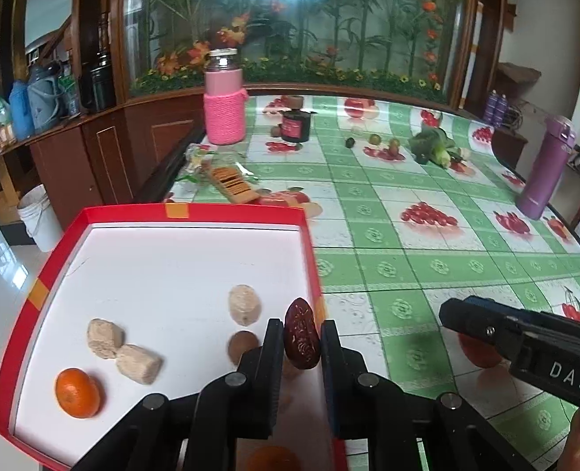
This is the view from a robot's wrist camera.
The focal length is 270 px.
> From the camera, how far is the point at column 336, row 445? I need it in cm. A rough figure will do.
12 cm
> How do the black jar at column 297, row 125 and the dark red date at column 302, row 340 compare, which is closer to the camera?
the dark red date
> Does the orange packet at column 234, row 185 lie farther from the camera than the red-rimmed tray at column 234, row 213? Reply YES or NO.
YES
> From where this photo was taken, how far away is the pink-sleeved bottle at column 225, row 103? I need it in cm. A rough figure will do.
44 cm
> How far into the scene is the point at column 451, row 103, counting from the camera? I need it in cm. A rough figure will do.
126 cm
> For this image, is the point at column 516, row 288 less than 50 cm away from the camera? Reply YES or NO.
YES
